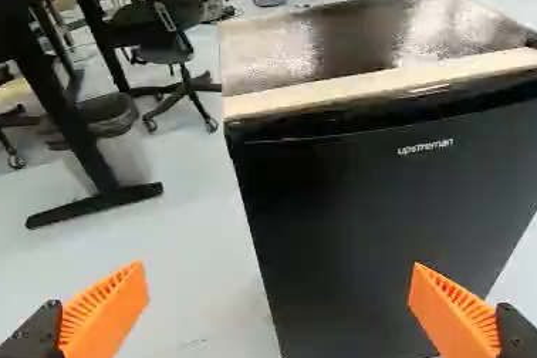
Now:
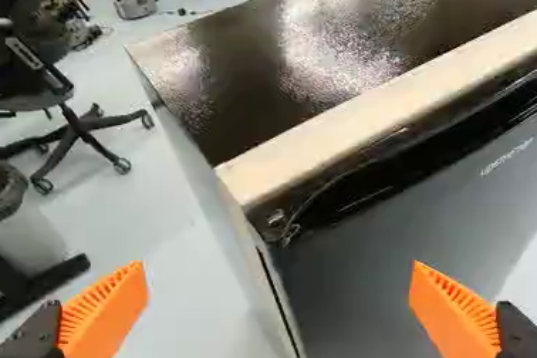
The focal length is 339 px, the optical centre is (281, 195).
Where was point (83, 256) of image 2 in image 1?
[159, 184]
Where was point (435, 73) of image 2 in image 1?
[398, 74]
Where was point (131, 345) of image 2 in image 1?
[171, 259]
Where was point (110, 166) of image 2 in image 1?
[202, 123]
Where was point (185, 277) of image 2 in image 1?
[228, 224]
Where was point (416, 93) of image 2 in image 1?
[370, 84]
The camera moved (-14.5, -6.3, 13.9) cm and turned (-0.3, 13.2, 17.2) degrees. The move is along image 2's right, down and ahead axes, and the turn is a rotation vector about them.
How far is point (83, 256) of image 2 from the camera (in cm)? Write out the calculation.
Same point in image 1: (159, 184)
Lens distortion: small
Corrected for the turn = (159, 184) rotated by (0.3, -13.2, -17.2) degrees = (64, 234)
Parallax in y = 234 - 256 = -22 px
Pixels from centre = 234 - 195 = 39 px
Depth = (focal length * move down - pixels from centre * move ahead) / parallax = (339 * (-6.3) - 39 * 13.9) / (-22) = (-2135.7 - 542.1) / (-22) = -2677.8 / (-22) = 121.7 cm
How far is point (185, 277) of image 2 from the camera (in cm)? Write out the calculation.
Same point in image 1: (228, 224)
Lens distortion: small
Corrected for the turn = (228, 224) rotated by (0.3, -13.2, -17.2) degrees = (157, 251)
Parallax in x = 157 - 185 = -28 px
Pixels from centre = 157 - 281 = -124 px
Depth = (focal length * move right - pixels from centre * move ahead) / parallax = (339 * (-14.5) - (-124) * 13.9) / (-28) = (-4915.5 - (-1723.6)) / (-28) = -3191.9 / (-28) = 114.0 cm
